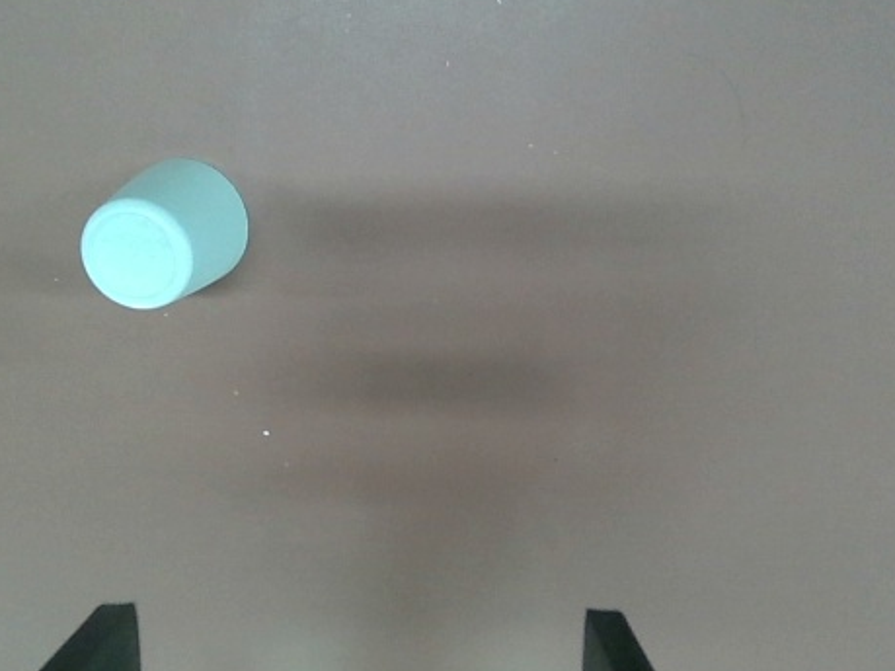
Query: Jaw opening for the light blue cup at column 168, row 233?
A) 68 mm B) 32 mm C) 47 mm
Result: A)
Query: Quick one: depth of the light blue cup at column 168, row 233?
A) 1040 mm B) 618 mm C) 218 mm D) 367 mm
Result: D)
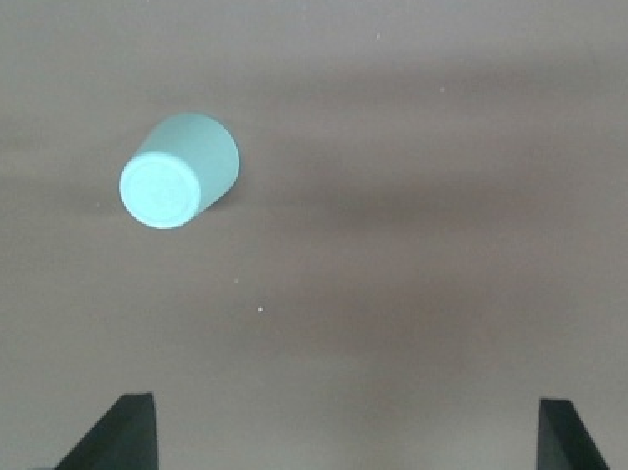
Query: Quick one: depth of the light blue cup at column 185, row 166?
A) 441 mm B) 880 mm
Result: A)
